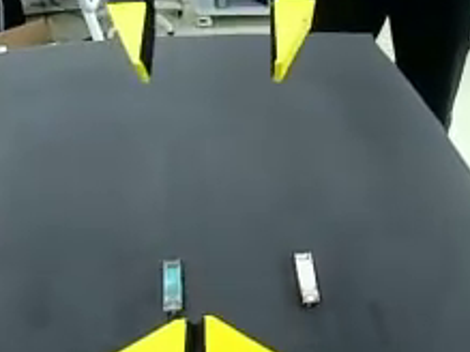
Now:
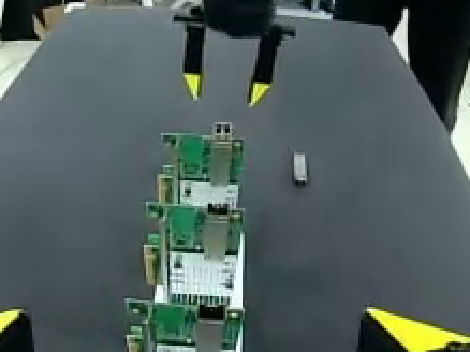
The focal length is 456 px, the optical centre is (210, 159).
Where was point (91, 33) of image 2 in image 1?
[17, 81]
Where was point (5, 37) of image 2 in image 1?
out of view
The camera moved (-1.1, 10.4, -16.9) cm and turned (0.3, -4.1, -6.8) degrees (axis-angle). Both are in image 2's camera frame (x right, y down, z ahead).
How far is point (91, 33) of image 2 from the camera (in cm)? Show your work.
In image 1: (17, 81)
Lens distortion: too large to triangulate
Estimated depth ≈ 82.3 cm
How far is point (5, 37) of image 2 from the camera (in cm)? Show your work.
In image 1: out of view, so can't triangulate
Estimated depth ≈ 255.4 cm
